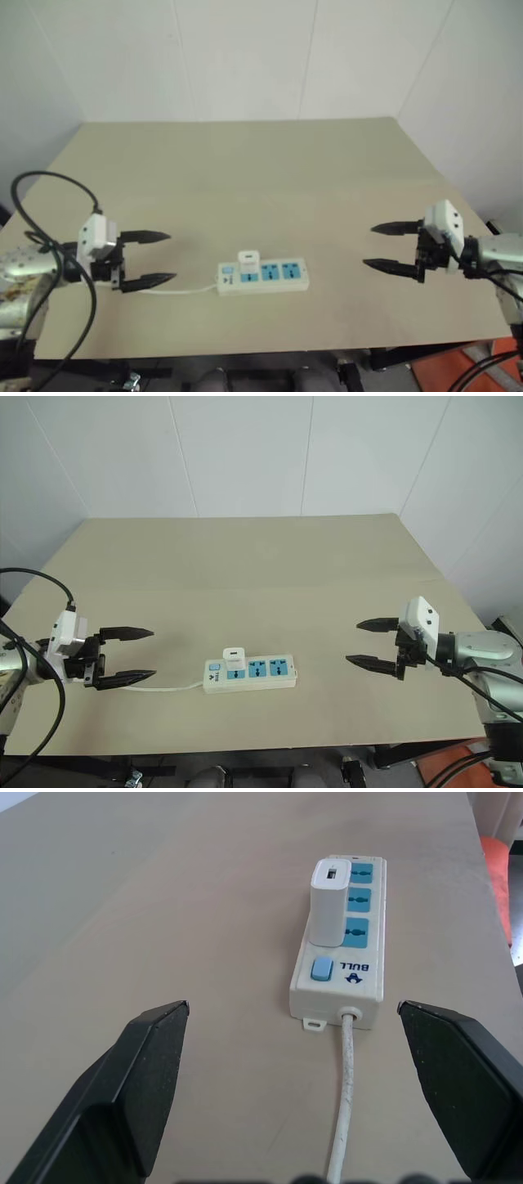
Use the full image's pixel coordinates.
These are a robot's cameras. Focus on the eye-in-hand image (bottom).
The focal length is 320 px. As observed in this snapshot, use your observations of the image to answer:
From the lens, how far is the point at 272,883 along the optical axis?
1.129 feet

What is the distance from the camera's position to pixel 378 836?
1.294ft

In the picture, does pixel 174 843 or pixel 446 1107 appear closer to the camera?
pixel 446 1107

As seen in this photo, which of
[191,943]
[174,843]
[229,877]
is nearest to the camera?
[191,943]

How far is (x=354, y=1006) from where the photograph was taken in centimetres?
20.3

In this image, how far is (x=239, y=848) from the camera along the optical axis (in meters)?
0.401

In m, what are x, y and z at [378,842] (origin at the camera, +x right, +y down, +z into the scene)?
(0.141, -0.178, 0.385)

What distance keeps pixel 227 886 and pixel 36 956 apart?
0.647 ft

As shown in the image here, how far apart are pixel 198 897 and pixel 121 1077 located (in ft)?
0.990

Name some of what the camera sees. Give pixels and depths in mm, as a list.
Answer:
- power strip [340, 952]: 222 mm

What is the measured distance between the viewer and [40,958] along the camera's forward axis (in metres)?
0.295

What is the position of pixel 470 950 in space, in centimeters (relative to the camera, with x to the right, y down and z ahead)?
(17.0, -3.2, 25.8)

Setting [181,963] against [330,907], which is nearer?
[330,907]

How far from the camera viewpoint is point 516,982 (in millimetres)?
234

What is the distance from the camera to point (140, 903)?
1.114 ft

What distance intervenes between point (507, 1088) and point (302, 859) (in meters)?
0.355

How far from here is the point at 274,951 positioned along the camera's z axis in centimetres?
27.6

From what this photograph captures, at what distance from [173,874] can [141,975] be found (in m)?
0.159
